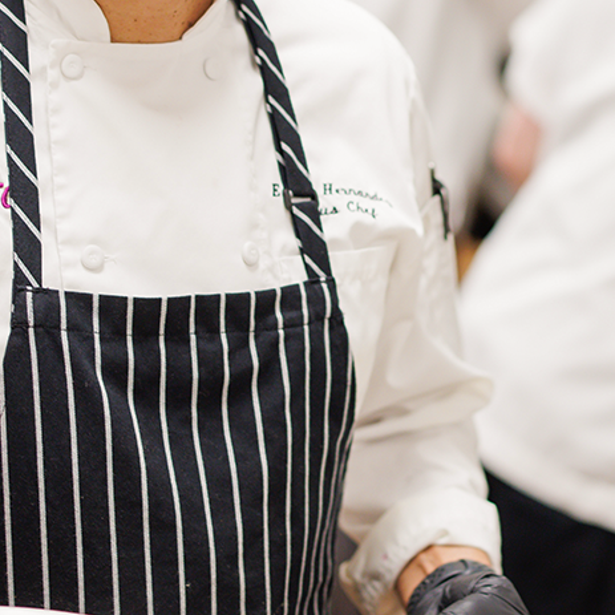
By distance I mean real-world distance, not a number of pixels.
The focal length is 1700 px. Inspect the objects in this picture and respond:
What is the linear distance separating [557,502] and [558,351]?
21cm

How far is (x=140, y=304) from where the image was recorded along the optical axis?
1.37 m

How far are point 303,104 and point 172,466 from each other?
0.36 m

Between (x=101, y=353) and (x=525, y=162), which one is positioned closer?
(x=101, y=353)

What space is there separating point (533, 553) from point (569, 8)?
81 cm

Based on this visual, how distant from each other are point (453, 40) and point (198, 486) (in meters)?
2.97

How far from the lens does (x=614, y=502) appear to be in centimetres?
240

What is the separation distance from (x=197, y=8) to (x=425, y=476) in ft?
1.63

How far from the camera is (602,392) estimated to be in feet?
7.85

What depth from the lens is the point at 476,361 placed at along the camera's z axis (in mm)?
2526

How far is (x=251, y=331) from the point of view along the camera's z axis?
1421mm

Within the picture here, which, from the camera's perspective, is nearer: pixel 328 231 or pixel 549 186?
pixel 328 231

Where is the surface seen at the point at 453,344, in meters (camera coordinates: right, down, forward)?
(0.14, 0.04, 1.66)

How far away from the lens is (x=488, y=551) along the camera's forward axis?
1.59 m

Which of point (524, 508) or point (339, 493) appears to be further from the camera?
point (524, 508)

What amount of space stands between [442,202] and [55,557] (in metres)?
0.53

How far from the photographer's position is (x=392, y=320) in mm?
1606

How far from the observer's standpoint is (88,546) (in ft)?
4.45

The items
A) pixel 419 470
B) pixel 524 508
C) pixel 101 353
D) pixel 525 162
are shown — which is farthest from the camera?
pixel 525 162

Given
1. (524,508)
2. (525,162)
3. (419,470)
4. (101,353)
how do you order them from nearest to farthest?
(101,353) < (419,470) < (524,508) < (525,162)

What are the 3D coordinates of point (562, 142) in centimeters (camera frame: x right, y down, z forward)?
(39, -25, 260)

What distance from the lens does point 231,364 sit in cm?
141

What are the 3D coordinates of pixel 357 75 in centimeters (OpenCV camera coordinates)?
(5, -21, 156)
